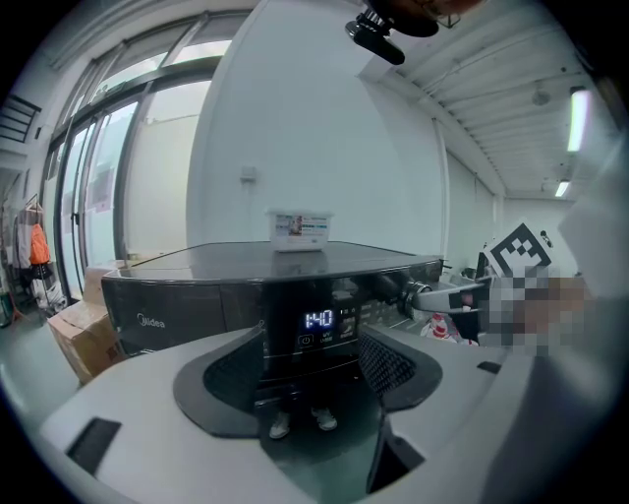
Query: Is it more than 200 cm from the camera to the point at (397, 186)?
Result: No
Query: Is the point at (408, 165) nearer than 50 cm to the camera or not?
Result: No
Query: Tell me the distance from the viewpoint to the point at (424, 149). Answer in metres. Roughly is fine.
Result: Approximately 1.19 m.
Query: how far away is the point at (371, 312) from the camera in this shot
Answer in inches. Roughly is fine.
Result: Estimated at 7 in.
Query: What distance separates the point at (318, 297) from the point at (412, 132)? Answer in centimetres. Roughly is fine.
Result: About 190 cm.
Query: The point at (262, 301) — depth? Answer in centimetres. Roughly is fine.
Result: 14 cm or so.
